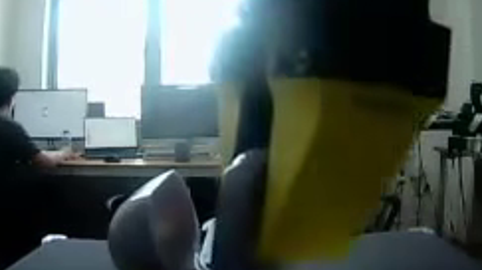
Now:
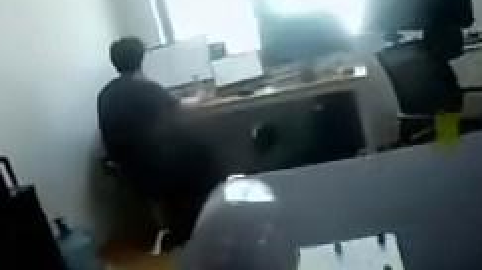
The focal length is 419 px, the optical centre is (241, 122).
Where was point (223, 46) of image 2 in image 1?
[102, 107]
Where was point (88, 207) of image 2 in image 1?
out of view
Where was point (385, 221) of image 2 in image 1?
out of view
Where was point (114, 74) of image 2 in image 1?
out of view
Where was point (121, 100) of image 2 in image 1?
out of view
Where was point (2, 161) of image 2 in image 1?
out of view
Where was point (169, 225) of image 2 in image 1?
out of view
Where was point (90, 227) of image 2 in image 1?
out of view
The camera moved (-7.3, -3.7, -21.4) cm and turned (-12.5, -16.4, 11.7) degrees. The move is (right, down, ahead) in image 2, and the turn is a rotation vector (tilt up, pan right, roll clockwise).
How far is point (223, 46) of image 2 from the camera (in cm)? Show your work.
Match in image 1: (102, 107)
Lens distortion: too large to triangulate
Estimated depth ≈ 286.4 cm
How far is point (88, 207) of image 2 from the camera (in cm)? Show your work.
Match in image 1: out of view, so can't triangulate
Estimated depth ≈ 247.0 cm
